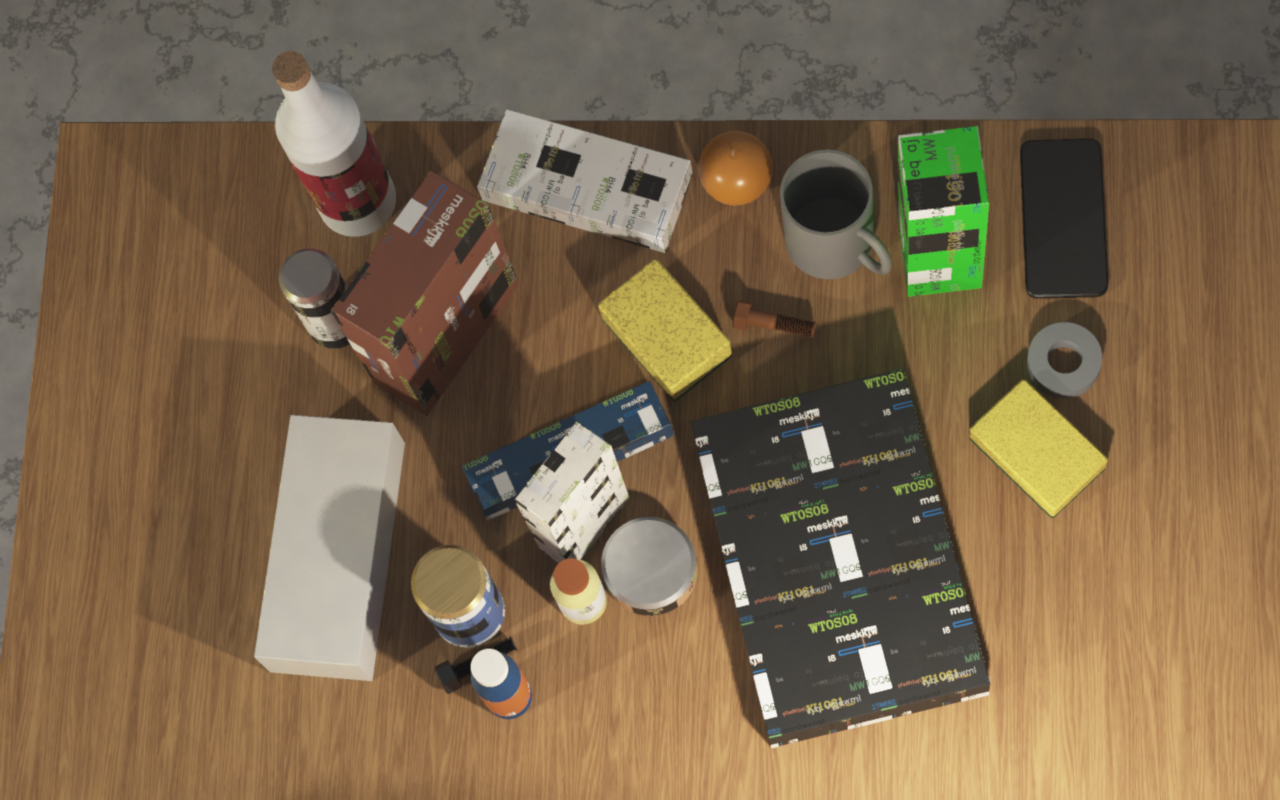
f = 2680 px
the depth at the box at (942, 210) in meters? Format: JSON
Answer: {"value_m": 2.29}
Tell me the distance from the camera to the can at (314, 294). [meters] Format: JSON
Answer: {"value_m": 2.39}
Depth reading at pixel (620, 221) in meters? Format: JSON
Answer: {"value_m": 2.49}
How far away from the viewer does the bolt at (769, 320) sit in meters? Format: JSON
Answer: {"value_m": 2.47}
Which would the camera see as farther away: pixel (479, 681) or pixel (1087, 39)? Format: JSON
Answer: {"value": "pixel (1087, 39)"}
